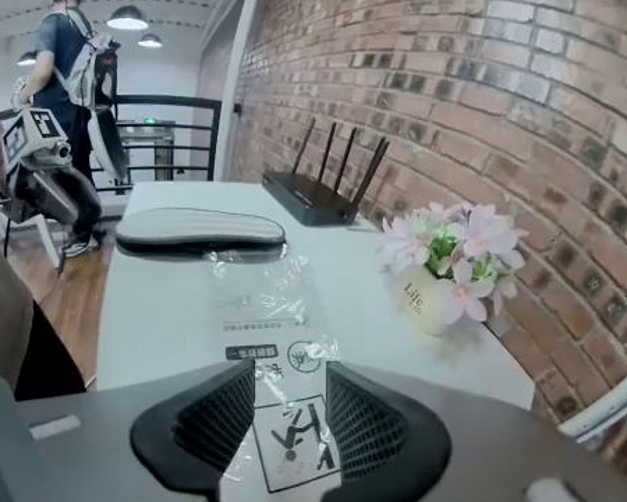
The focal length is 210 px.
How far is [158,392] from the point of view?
0.131m

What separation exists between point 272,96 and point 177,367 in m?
1.333

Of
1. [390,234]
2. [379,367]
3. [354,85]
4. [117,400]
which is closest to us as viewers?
[117,400]

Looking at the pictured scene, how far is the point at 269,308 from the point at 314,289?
0.081 meters

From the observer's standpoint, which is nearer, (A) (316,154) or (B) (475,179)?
(B) (475,179)

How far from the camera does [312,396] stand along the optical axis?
0.181 m

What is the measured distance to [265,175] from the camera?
0.562 meters

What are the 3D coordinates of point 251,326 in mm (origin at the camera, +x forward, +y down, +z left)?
(223, 87, 70)

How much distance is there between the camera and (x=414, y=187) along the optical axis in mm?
497

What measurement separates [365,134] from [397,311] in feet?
1.729

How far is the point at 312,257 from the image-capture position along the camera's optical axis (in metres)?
0.376

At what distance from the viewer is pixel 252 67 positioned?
124.5 cm

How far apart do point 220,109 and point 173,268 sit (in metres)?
1.629

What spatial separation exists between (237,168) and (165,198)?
135.0 cm

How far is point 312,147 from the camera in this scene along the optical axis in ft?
2.632

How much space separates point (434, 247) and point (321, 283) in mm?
171

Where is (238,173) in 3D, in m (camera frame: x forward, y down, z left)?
(1.560, -0.626, 0.585)

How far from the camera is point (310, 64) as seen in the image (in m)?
0.751

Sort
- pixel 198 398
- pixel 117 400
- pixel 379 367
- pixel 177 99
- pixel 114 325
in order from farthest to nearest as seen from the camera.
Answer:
pixel 177 99, pixel 379 367, pixel 114 325, pixel 117 400, pixel 198 398

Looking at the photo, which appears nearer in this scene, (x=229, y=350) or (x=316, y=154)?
(x=229, y=350)

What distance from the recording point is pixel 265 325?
23.1 centimetres

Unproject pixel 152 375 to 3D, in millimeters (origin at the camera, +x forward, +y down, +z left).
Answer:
(140, 114, 145)

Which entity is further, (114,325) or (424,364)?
(424,364)
